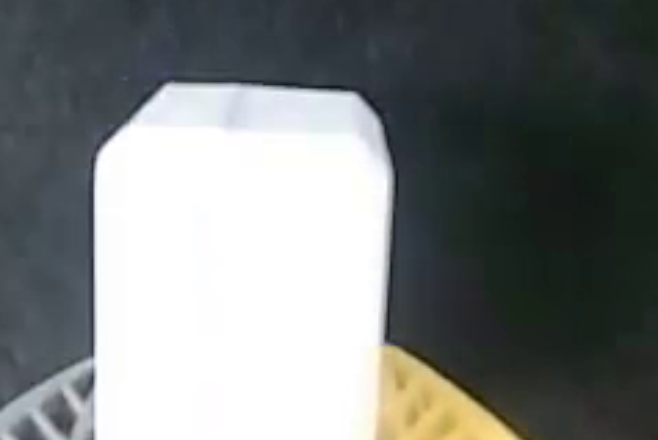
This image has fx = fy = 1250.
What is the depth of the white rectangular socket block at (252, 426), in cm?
10.3
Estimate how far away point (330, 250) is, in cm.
10.0
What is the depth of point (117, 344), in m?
0.10
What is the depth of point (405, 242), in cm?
12.6
